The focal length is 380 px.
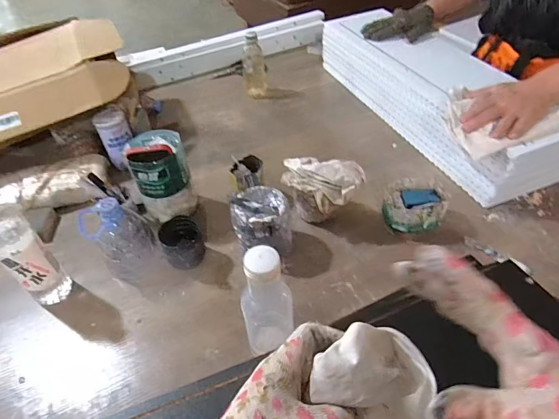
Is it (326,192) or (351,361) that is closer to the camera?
(351,361)

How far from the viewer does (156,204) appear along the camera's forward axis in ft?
2.375

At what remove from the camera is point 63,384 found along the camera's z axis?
0.534 meters

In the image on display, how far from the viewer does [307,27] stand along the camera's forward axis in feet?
4.183

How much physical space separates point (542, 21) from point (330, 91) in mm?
495

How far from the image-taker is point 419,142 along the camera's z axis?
2.890 ft

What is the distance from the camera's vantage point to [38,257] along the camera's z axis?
576 millimetres

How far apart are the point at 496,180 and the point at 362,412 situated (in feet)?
1.898

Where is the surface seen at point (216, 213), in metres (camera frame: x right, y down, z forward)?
(-0.126, 0.008, 0.764)

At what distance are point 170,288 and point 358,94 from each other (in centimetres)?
71.9

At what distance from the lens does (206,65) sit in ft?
3.953

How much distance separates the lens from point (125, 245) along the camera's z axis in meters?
0.631

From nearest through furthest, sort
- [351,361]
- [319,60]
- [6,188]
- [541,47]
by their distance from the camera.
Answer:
[351,361]
[6,188]
[541,47]
[319,60]

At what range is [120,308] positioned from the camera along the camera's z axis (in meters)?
0.618

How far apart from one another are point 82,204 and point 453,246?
753 mm

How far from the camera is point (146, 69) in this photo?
1139 millimetres

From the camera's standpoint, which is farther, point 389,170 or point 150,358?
point 389,170

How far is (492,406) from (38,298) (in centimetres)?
67.0

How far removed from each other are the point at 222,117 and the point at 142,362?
685mm

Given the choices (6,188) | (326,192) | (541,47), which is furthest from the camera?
(541,47)

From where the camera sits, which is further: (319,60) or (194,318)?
(319,60)

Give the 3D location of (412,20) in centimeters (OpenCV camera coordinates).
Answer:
(33.0, -46.9, 98.3)

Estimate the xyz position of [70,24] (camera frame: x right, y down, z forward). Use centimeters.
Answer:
(-54.3, -48.0, 98.6)
